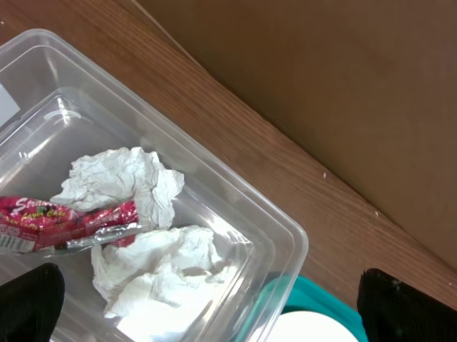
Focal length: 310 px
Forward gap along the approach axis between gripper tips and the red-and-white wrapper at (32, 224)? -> Around 166 mm to go.
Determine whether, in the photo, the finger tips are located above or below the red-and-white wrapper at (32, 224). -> The finger tips appear below the red-and-white wrapper at (32, 224) in the photo.
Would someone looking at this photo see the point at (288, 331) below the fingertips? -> Yes.
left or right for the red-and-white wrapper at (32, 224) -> Left, no doubt.
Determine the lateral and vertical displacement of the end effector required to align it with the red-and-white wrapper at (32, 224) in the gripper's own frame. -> Shift 169 mm left and 99 mm down.
